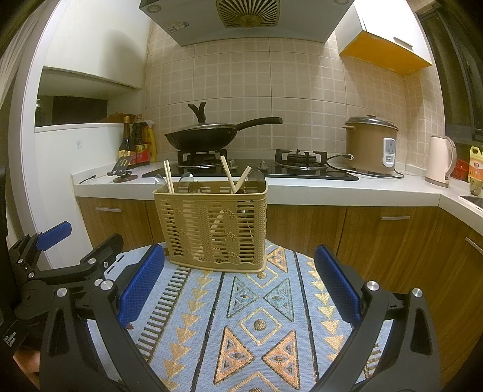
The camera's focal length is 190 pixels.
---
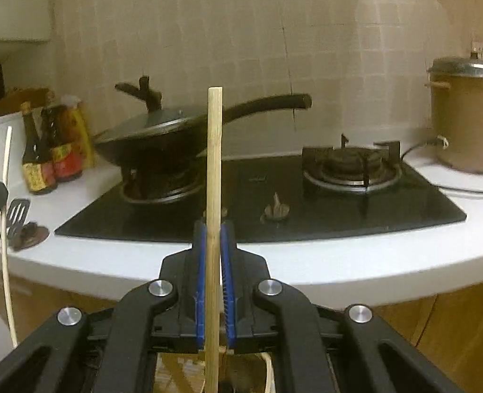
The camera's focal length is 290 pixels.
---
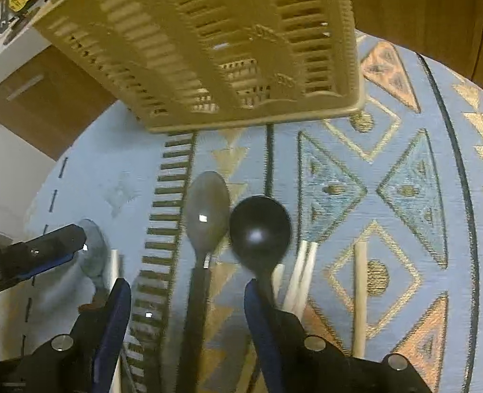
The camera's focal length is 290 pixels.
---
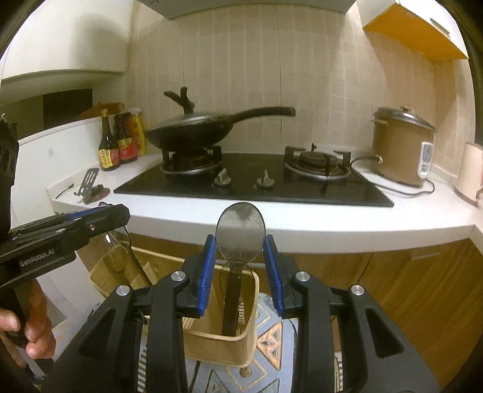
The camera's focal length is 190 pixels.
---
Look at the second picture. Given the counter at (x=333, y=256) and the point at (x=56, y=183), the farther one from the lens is the point at (x=56, y=183).
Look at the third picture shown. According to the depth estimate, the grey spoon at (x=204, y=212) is 0.187 m from the camera.
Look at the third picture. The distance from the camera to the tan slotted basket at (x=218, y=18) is 0.131 m.
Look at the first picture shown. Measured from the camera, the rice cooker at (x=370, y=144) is 0.618 m away.
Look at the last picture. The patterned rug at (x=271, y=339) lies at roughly 0.212 m from the camera.
